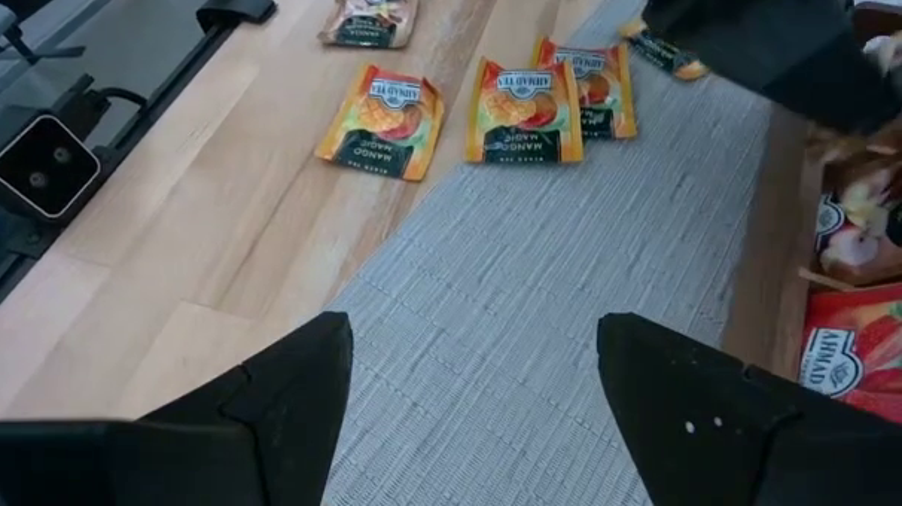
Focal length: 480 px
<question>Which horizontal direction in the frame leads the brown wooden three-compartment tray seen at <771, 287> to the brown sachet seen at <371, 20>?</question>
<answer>left</answer>
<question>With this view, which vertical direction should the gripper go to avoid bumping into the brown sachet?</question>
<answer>down</answer>
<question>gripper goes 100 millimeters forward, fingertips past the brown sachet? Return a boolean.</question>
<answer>false</answer>
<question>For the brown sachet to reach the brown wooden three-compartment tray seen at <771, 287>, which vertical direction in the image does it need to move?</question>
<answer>down</answer>
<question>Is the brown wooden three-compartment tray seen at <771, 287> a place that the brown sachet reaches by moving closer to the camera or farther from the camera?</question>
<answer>closer</answer>
